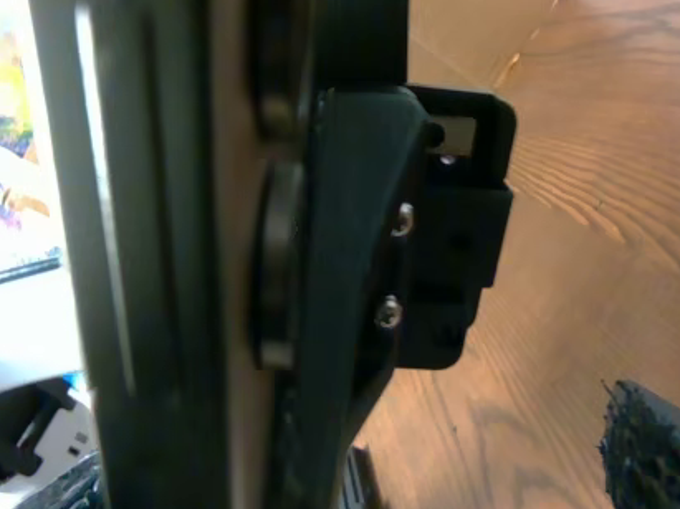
1. Need to know if pixel <503, 200> is further from the camera than pixel <578, 496>.
No.
2. Do you think pixel <480, 374> or pixel <391, 399> is closer to the camera?
Pixel <480, 374> is closer.
3. Depth to pixel <631, 270>, please. A rough figure will do.
It's roughly 442 mm from the lens.
4. Does pixel <525, 187> lie farther from the camera than pixel <460, 432>?
Yes.
5. What's the spatial distance between pixel <480, 374> and pixel <503, 200>? A rough figure will do.
Roughly 471 mm.
